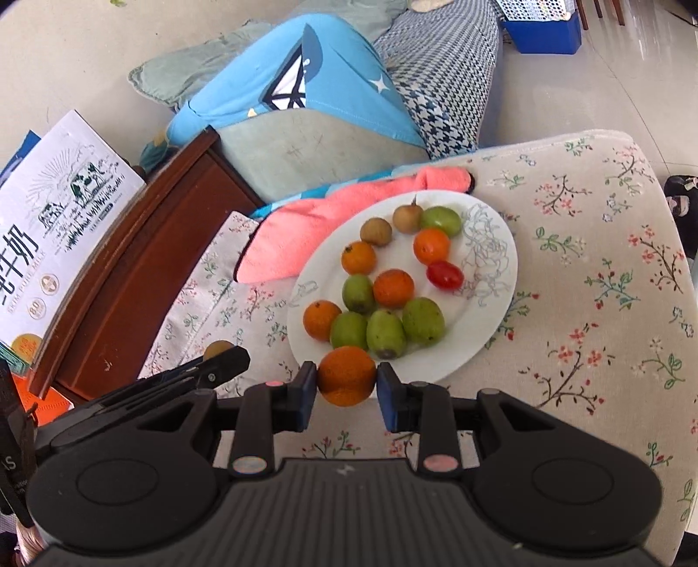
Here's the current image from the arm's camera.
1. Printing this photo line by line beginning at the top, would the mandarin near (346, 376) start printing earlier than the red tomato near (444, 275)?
No.
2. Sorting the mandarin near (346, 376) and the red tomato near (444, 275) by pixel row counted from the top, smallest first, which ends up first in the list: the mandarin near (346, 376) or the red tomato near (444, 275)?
The red tomato.
